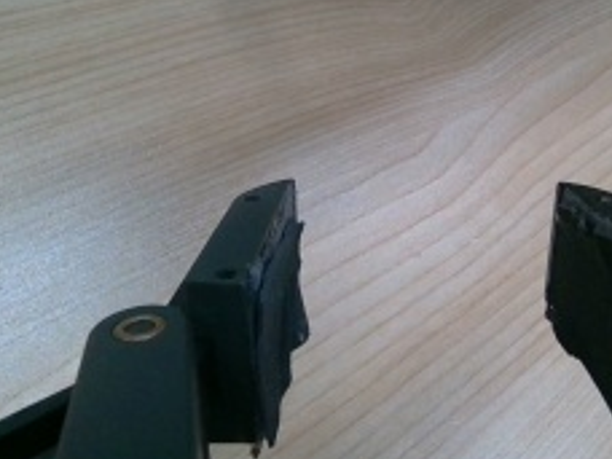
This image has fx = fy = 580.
Relative to the camera, the surface at <170, 20> sits at a depth of 16.9 centimetres.
The actual distance between the surface at <170, 20> and the surface at <328, 52> is close to 4.7 centimetres.
The distance from the surface at <575, 444> to the surface at <103, 267> is 14.1 centimetres.
